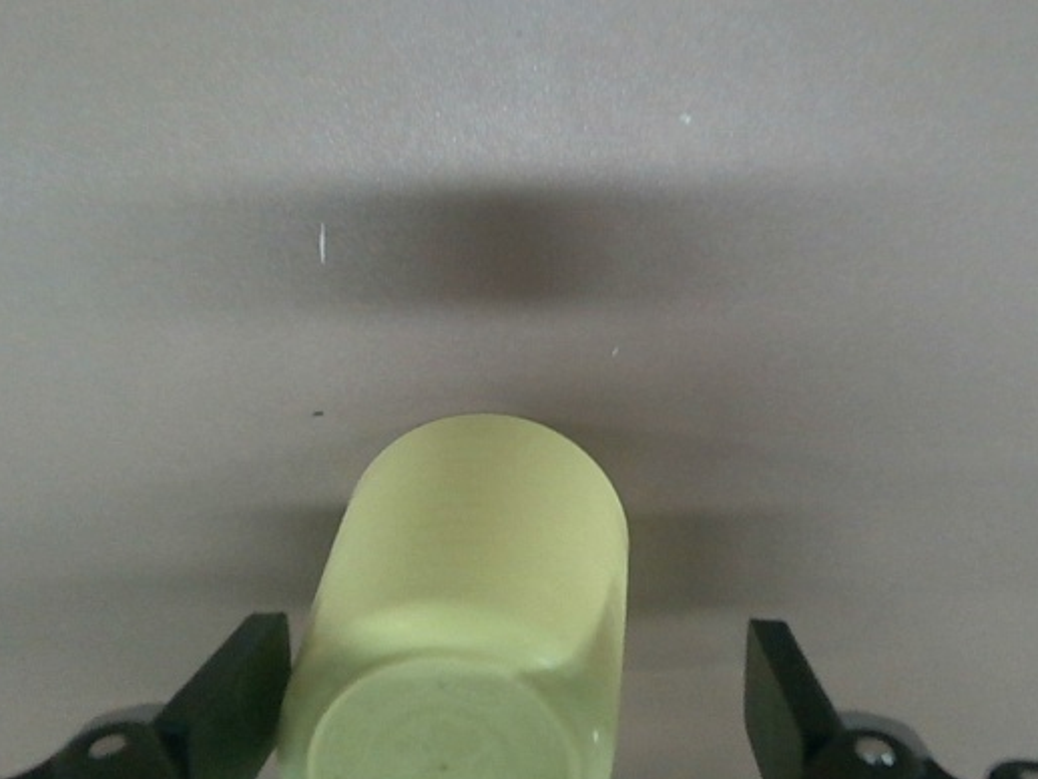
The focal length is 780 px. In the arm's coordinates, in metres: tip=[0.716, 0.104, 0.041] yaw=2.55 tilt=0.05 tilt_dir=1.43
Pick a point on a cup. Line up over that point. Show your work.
Cup: pixel (472, 613)
Where the gripper would land: (526, 637)
Offset right in the picture ~ -0.008 m
Offset up in the picture ~ 0.020 m
Picture right, in the arm's axes = (cos(yaw), sin(yaw)) = (cos(2.55), sin(2.55)) = (-0.830, 0.558)
Picture up, in the arm's axes = (-sin(yaw), cos(yaw)) = (-0.558, -0.830)
Move = offset right * picture right + offset up * picture up = -0.008 * (-0.830, 0.558) + 0.020 * (-0.558, -0.830) = (-0.005, -0.021) m
New position = tip + move = (0.716, 0.104) + (-0.005, -0.021) = (0.711, 0.083) m
Distance to move = sqrt((-0.005)**2 + (-0.021)**2) = 0.022 m
Lined up before moving (within 0.02 m)? 0.022 >= 0.02, so no
